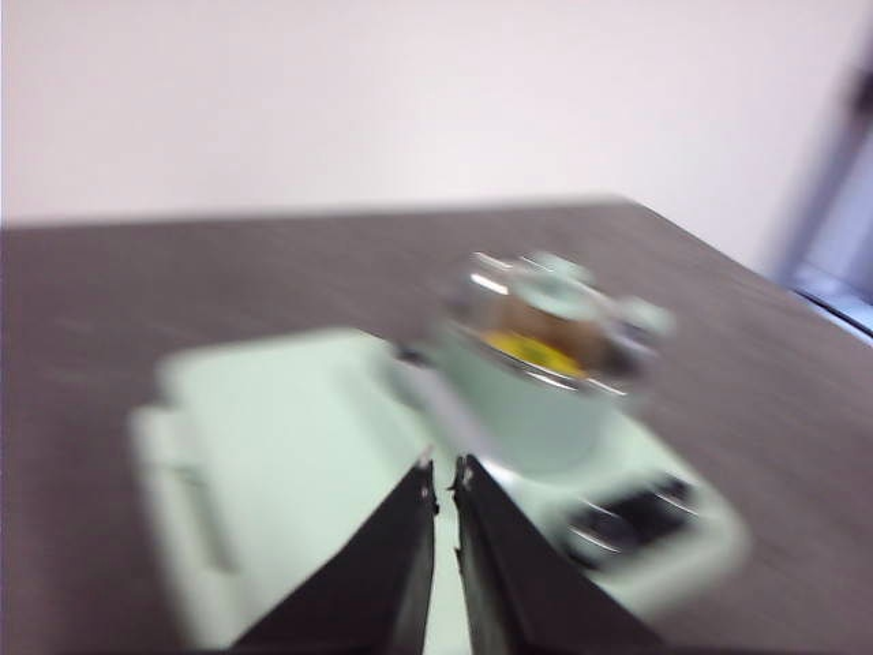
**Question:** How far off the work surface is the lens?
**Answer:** 37.5 cm

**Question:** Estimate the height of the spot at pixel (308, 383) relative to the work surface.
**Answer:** 8.6 cm

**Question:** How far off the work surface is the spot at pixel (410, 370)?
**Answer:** 12.2 cm

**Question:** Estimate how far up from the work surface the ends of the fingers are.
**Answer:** 28.2 cm

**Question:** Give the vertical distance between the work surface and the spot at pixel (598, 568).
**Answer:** 5.5 cm

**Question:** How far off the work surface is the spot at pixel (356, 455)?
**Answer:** 8.7 cm

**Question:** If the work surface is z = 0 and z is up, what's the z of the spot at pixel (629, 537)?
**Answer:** 6.0 cm

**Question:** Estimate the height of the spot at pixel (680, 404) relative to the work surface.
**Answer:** 0.0 cm

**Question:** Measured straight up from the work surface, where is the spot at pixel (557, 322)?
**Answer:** 14.9 cm

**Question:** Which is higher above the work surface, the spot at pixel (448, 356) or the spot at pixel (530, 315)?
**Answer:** the spot at pixel (530, 315)

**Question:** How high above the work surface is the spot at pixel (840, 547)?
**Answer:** 0.0 cm

